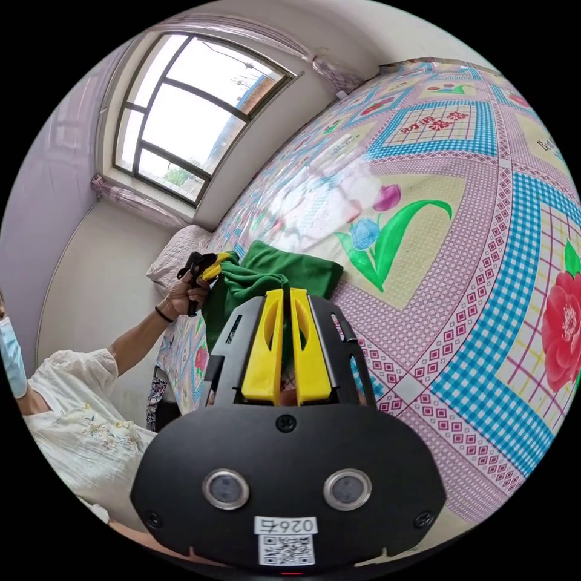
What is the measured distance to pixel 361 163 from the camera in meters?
0.31

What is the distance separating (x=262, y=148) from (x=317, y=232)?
185.3 centimetres

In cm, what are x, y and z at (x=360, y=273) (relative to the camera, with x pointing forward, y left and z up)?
(22.7, -9.6, 3.0)

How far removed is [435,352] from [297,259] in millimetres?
264

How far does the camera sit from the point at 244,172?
1.68 meters

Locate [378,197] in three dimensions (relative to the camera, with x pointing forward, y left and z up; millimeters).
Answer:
(240, -147, 166)

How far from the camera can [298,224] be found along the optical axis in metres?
0.43

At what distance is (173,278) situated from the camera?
194.2 cm

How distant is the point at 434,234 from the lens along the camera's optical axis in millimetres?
153

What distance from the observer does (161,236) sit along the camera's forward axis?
90.71 inches

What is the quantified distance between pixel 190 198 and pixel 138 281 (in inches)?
61.05

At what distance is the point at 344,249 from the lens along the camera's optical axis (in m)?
0.27

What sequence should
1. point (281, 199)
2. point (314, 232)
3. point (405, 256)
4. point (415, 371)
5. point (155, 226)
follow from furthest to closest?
point (155, 226) → point (281, 199) → point (314, 232) → point (405, 256) → point (415, 371)

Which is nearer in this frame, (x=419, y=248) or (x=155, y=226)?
(x=419, y=248)

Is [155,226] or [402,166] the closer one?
[402,166]

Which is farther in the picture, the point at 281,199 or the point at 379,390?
the point at 281,199

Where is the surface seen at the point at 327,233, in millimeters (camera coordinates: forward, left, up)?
(316, -70, 120)

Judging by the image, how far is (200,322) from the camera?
2.797 feet

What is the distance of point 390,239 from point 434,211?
0.244 ft

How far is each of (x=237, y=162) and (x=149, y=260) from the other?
6.641ft

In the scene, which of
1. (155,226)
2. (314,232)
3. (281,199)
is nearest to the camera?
(314,232)

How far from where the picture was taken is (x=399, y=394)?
132 millimetres

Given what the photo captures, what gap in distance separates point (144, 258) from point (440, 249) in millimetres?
3241
